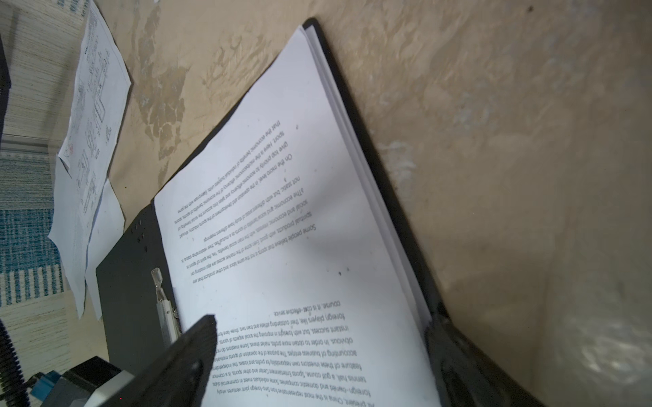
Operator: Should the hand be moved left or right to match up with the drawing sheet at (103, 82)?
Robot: left
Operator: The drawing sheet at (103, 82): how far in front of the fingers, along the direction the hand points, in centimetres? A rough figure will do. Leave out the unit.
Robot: 31
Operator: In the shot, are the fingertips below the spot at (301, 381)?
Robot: no
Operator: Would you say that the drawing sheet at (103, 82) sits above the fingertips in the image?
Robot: yes
